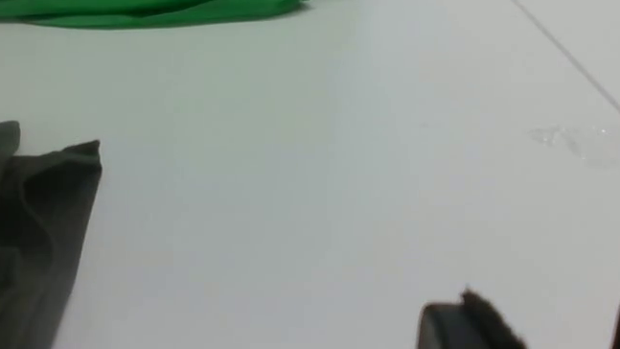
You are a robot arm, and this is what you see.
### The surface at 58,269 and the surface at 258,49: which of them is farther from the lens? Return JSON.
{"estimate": "surface at 258,49"}

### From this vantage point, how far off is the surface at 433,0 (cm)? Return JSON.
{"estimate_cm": 70.1}

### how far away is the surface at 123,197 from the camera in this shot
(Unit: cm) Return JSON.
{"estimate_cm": 45.9}

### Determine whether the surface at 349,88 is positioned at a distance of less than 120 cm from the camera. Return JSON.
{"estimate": true}

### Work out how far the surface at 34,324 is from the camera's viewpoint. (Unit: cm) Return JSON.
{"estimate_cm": 36.9}

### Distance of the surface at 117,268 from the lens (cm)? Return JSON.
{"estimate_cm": 41.0}

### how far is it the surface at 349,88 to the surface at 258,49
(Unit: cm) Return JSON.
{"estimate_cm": 8.6}

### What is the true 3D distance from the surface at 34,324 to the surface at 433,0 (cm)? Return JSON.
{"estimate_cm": 44.6}

